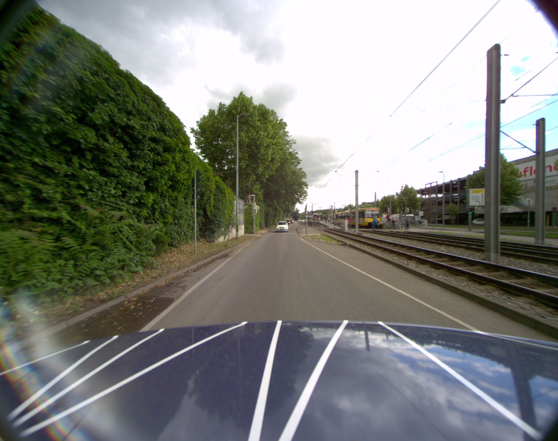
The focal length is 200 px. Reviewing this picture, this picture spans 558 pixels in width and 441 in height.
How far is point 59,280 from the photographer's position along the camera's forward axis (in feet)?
11.3

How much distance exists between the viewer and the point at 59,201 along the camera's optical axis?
3724mm

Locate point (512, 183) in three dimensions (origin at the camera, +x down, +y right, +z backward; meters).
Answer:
(-5.66, 33.41, -28.22)

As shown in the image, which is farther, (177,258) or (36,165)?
(177,258)

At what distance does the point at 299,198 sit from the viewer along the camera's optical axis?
1495 inches

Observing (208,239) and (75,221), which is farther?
(208,239)

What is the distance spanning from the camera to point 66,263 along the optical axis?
3.59 m

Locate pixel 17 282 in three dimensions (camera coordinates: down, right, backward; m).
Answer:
(0.95, -4.20, -3.13)

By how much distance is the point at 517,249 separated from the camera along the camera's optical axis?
9.69 metres

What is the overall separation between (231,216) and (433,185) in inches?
2462

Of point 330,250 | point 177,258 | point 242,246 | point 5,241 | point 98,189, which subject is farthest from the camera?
point 242,246

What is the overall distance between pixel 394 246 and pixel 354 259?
15.9 feet

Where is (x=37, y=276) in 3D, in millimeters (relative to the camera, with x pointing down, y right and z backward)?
(848, -3813, -3081)

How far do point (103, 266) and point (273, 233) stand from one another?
2209cm

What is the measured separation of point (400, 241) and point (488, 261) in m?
6.54

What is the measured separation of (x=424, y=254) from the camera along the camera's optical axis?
859cm

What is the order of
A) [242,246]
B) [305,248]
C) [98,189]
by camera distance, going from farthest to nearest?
[242,246] > [305,248] > [98,189]

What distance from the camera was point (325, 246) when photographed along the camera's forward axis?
1210 cm

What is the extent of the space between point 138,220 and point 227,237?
9.59 metres

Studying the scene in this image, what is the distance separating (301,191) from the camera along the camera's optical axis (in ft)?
119

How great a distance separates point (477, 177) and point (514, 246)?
86.6 feet

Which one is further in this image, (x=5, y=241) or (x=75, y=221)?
(x=75, y=221)

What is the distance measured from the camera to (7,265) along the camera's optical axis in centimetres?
277
